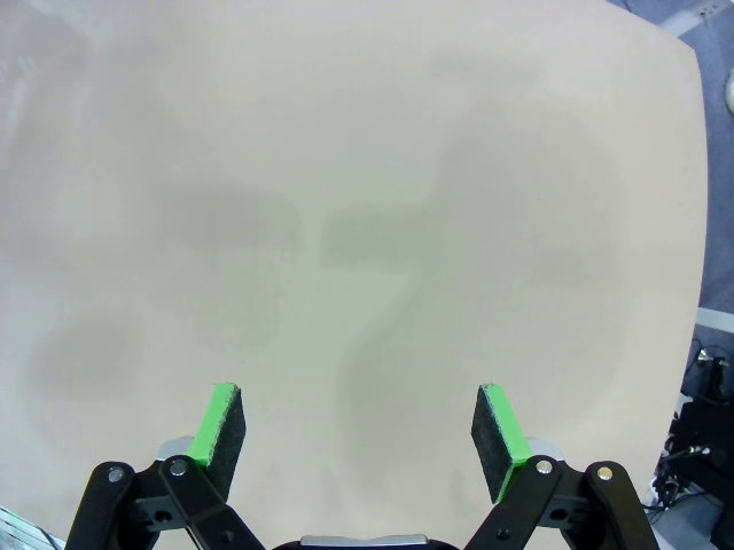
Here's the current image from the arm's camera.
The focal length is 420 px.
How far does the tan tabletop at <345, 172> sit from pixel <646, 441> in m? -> 0.351 m
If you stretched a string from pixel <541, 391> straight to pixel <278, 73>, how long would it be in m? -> 0.308 m
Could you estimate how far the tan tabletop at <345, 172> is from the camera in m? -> 0.275 m
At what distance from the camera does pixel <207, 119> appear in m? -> 0.268 m
